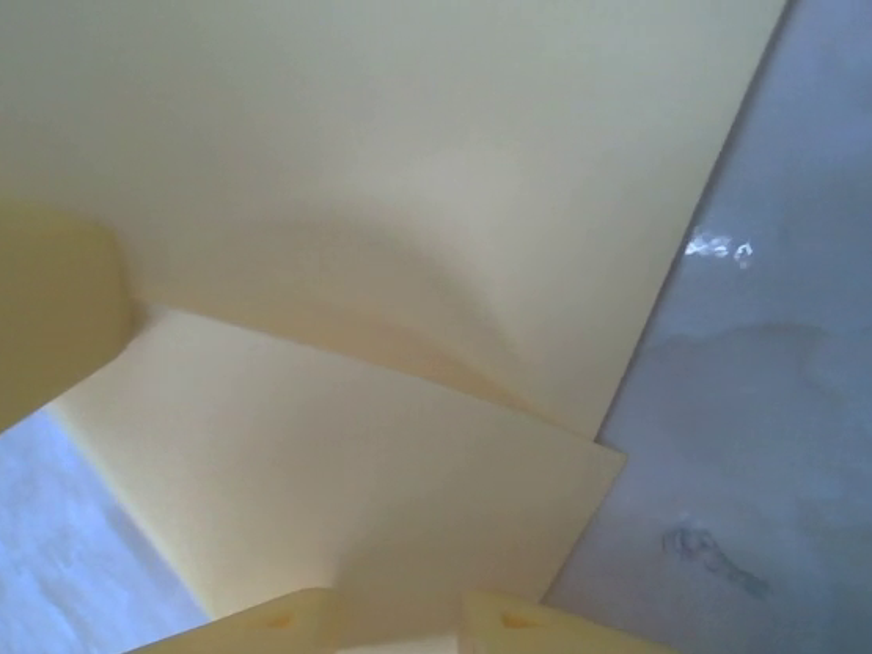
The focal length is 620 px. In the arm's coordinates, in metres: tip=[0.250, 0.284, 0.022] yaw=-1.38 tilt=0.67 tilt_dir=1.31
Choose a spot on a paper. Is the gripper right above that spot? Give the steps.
Paper: pixel (459, 184)
Spot straight below the gripper: (428, 594)
Error right in the image ~ 0.005 m
Error up in the image ~ 0.063 m
Image right, in the arm's axes = (cos(yaw), sin(yaw)) = (cos(-1.38), sin(-1.38)) = (0.190, -0.982)
Image up, in the arm's axes = (-sin(yaw), cos(yaw)) = (0.982, 0.190)
Move = error right * image right + error up * image up = 0.005 * (0.190, -0.982) + 0.063 * (0.982, 0.190) = (0.063, 0.007) m
Target = tip + move = (0.250, 0.284) + (0.063, 0.007) = (0.313, 0.291) m
Distance to move = sqrt(0.063**2 + 0.007**2) = 0.063 m
Lined up (within 0.02 m)? 0.063 >= 0.02, so no
